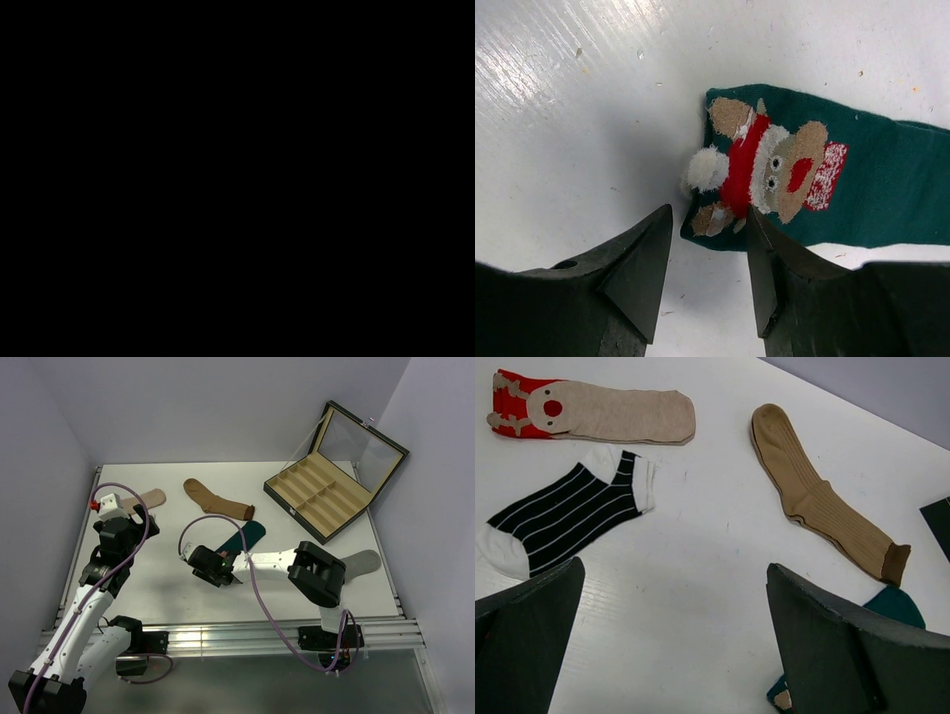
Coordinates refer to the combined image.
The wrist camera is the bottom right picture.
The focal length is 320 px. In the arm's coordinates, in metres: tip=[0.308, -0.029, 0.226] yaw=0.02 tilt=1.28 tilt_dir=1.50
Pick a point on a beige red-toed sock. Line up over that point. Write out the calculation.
Beige red-toed sock: pixel (598, 409)
Spot straight below the gripper: (619, 618)
Error right in the picture ≈ -0.052 m
Error up in the picture ≈ 0.248 m
Picture right, in the arm's axes = (cos(yaw), sin(yaw)) = (cos(0.02), sin(0.02)) = (1.000, 0.020)
Picture up, in the arm's axes = (-sin(yaw), cos(yaw)) = (-0.020, 1.000)
Move = error right × picture right + error up × picture up = -0.052 × (1.000, 0.020) + 0.248 × (-0.020, 1.000) = (-0.057, 0.247) m
New position = tip + move = (0.308, -0.029) + (-0.057, 0.247) = (0.251, 0.218) m
Distance to move = √((-0.057)² + 0.247²) = 0.253 m
Lined up to begin with (within 0.02 m)? 0.253 ≥ 0.02, so no
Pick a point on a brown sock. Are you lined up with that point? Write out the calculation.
Brown sock: pixel (819, 500)
Spot straight below the gripper: (619, 618)
Error right in the picture ≈ 0.264 m
Error up in the picture ≈ 0.175 m
Picture right, in the arm's axes = (cos(yaw), sin(yaw)) = (cos(0.02), sin(0.02)) = (1.000, 0.020)
Picture up, in the arm's axes = (-sin(yaw), cos(yaw)) = (-0.020, 1.000)
Move = error right × picture right + error up × picture up = 0.264 × (1.000, 0.020) + 0.175 × (-0.020, 1.000) = (0.261, 0.180) m
New position = tip + move = (0.308, -0.029) + (0.261, 0.180) = (0.569, 0.151) m
Distance to move = √(0.261² + 0.180²) = 0.317 m
Lined up (within 0.02 m)? 0.317 ≥ 0.02, so no
